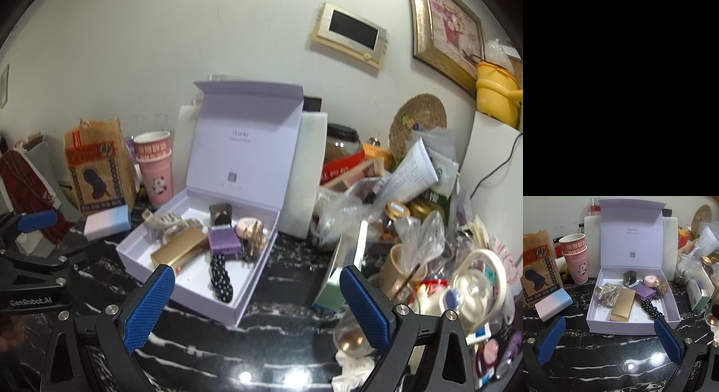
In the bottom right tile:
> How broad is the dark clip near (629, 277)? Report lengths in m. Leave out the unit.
0.047
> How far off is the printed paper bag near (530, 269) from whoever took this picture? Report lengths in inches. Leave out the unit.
10.8
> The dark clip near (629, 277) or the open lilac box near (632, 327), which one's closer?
open lilac box
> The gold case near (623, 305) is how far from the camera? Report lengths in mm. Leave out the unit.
286
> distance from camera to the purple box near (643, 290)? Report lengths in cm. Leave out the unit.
33.2
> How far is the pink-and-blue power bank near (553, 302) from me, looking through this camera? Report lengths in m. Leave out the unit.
0.313
